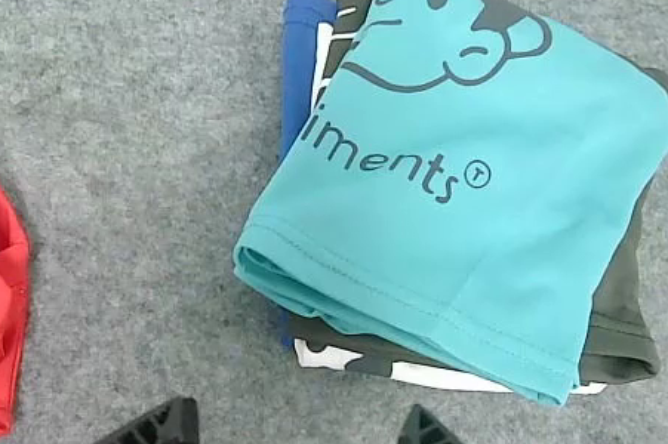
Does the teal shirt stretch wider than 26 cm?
Nope.
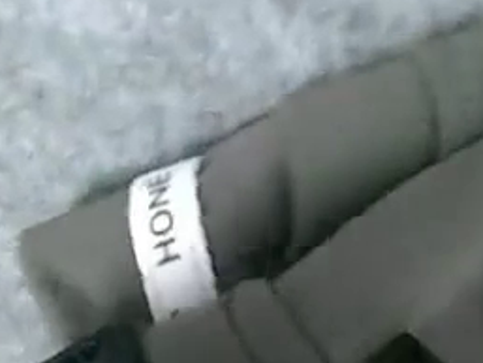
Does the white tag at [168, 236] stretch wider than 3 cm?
Nope.
